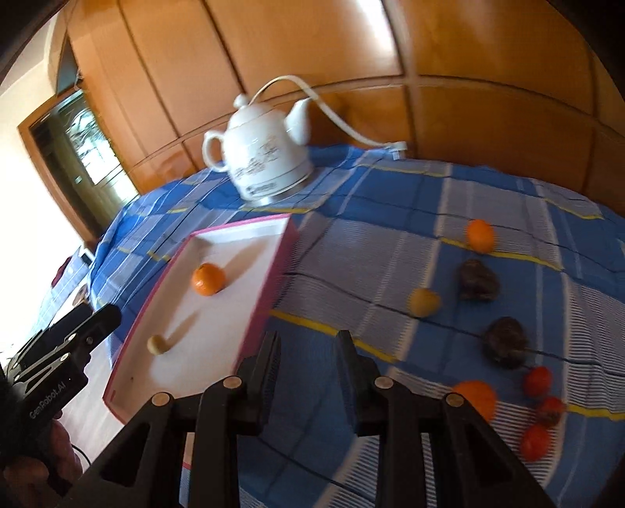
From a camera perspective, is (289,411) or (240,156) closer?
(289,411)

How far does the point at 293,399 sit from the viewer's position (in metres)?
0.171

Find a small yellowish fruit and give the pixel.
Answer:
[158,344]

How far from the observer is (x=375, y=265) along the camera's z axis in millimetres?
246

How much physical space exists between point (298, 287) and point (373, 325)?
86 millimetres

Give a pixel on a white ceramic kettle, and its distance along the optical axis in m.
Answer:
(265,156), 0.344 m

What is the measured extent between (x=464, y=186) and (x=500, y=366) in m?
0.272

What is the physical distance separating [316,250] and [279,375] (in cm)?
14.9

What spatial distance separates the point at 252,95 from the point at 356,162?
31.7 cm

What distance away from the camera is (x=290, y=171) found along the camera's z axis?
14.79 inches

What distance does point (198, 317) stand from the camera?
266 mm

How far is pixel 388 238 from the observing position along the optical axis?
266mm

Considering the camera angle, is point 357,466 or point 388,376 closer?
point 357,466

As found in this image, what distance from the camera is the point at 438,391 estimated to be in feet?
0.483

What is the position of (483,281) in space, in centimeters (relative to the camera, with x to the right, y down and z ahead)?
(15.2, 0.8, 16.8)

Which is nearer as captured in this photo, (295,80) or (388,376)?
(388,376)

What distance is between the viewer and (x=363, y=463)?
4.82 inches

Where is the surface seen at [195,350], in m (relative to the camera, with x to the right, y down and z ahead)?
(-0.123, 0.085, 0.234)

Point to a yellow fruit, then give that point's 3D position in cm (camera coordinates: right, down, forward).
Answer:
[423,302], at (9.7, 2.4, 18.3)

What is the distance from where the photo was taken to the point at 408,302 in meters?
0.208
